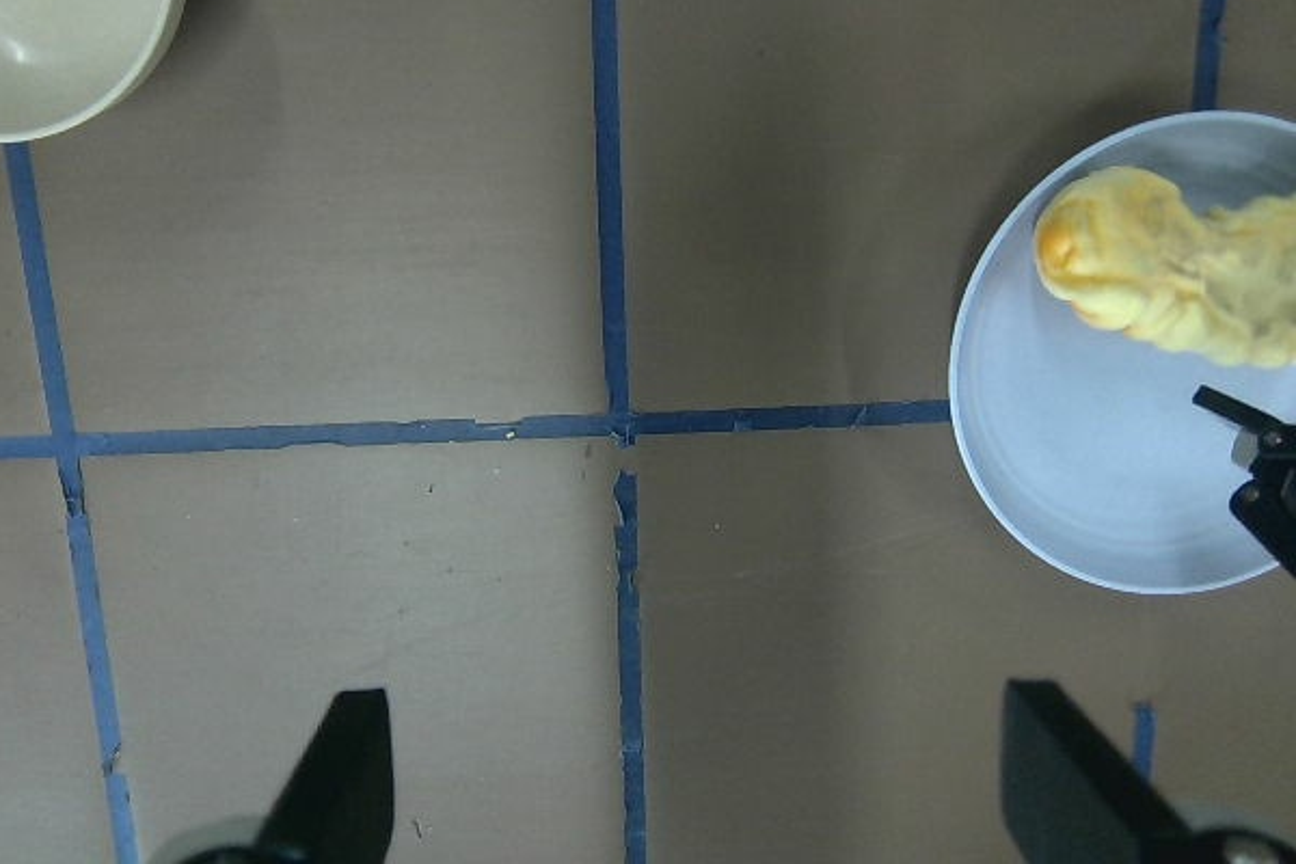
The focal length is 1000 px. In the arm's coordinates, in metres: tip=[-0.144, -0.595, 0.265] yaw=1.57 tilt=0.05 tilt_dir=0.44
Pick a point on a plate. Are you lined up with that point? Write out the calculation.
Plate: at (1091, 454)
Spot straight below the gripper: (629, 381)
Offset right in the picture ≈ 0.200 m
Offset up in the picture ≈ -0.037 m
Picture right, in the arm's axes = (cos(yaw), sin(yaw)) = (cos(1.57), sin(1.57)) = (0.001, 1.000)
Picture up, in the arm's axes = (-sin(yaw), cos(yaw)) = (-1.000, 0.001)
Move = offset right × picture right + offset up × picture up = 0.200 × (0.001, 1.000) + (-0.037) × (-1.000, 0.001) = (0.037, 0.200) m
Goal = tip + move = (-0.144, -0.595) + (0.037, 0.200) = (-0.107, -0.395) m
Distance to move = √(0.037² + 0.200²) = 0.203 m
Lined up (within 0.02 m)? 0.203 ≥ 0.02, so no
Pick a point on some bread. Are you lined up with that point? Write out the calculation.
Bread: at (1154, 271)
Spot straight below the gripper: (629, 381)
Offset right in the picture ≈ 0.196 m
Offset up in the picture ≈ 0.047 m
Picture right, in the arm's axes = (cos(yaw), sin(yaw)) = (cos(1.57), sin(1.57)) = (0.001, 1.000)
Picture up, in the arm's axes = (-sin(yaw), cos(yaw)) = (-1.000, 0.001)
Move = offset right × picture right + offset up × picture up = 0.196 × (0.001, 1.000) + 0.047 × (-1.000, 0.001) = (-0.047, 0.196) m
Goal = tip + move = (-0.144, -0.595) + (-0.047, 0.196) = (-0.191, -0.399) m
Distance to move = √((-0.047)² + 0.196²) = 0.202 m
Lined up (within 0.02 m)? 0.202 ≥ 0.02, so no
